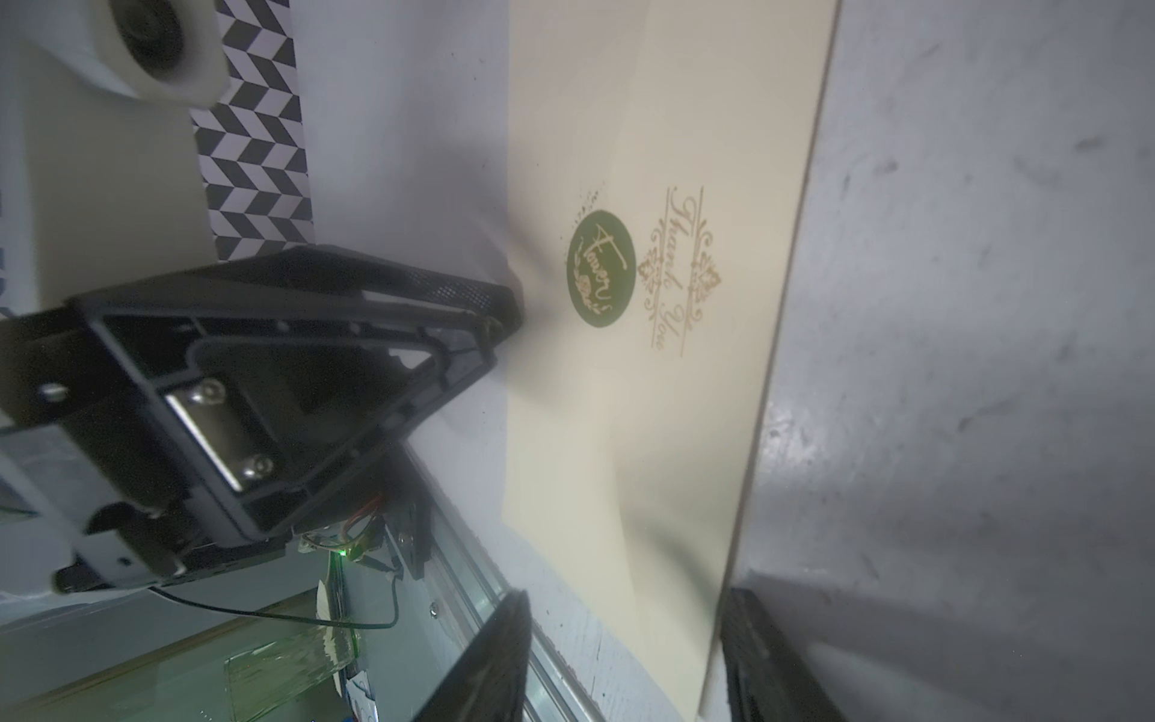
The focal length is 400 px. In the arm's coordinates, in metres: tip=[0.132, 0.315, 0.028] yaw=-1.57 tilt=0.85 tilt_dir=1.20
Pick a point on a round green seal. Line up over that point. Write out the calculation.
Round green seal: pixel (599, 262)
Where the gripper would land: (669, 565)
Error right in the picture ~ -0.026 m
Error up in the picture ~ 0.076 m
Picture right, in the arm's axes = (cos(yaw), sin(yaw)) = (cos(-1.57), sin(-1.57)) = (0.001, -1.000)
Picture up, in the arm's axes = (-sin(yaw), cos(yaw)) = (1.000, 0.001)
Move = error right * picture right + error up * picture up = -0.026 * (0.001, -1.000) + 0.076 * (1.000, 0.001) = (0.076, 0.026) m
Goal = tip + move = (0.132, 0.315) + (0.076, 0.026) = (0.208, 0.341) m
Distance to move = sqrt(0.076**2 + 0.026**2) = 0.080 m
Lined up before moving (within 0.02 m)? 0.080 >= 0.02, so no
